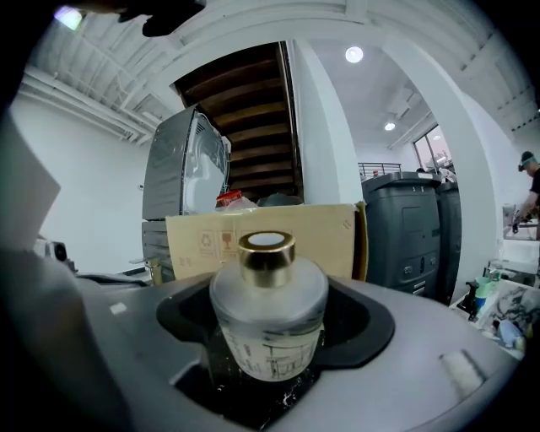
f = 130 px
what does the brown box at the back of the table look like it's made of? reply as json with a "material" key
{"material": "cardboard"}
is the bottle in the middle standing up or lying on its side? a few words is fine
standing upright
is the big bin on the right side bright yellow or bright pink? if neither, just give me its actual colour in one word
grey
I need the actual distance from pixel x=222, y=182 to the shiny gold cap near x=267, y=254, not the on-screen one. Use centimeters.
Around 103.4 cm
Between the shiny gold cap near x=267, y=254 and pixel x=222, y=256, which is nearer the lens?
The shiny gold cap near x=267, y=254
